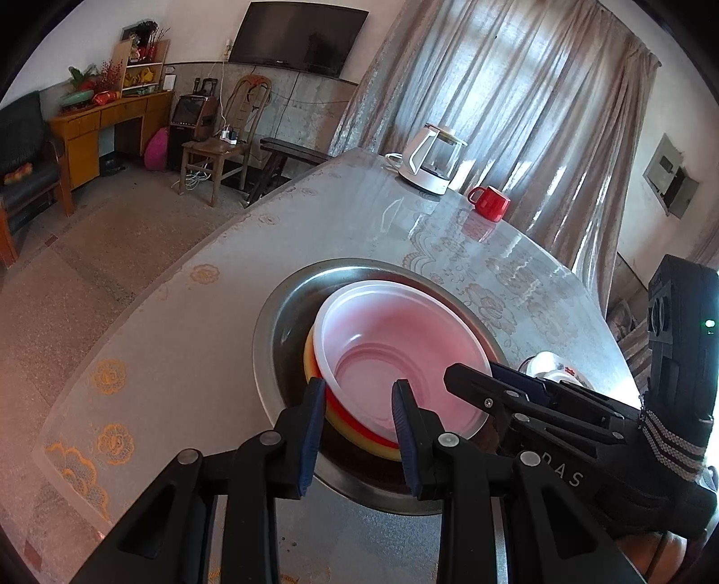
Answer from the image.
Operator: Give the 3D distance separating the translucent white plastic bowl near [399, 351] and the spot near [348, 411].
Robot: About 93 mm
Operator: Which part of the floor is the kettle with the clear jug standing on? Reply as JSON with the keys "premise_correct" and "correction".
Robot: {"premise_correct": false, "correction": "The kettle is standing on the table, not on the floor."}
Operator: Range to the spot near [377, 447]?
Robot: About 115 mm
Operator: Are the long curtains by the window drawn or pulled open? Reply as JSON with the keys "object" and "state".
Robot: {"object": "curtains", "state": "drawn"}
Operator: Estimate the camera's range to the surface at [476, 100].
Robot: About 1222 mm
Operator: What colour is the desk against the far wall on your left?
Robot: The desk is an orange-brown wood colour.
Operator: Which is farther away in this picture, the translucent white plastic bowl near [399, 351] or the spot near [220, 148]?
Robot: The spot near [220, 148]
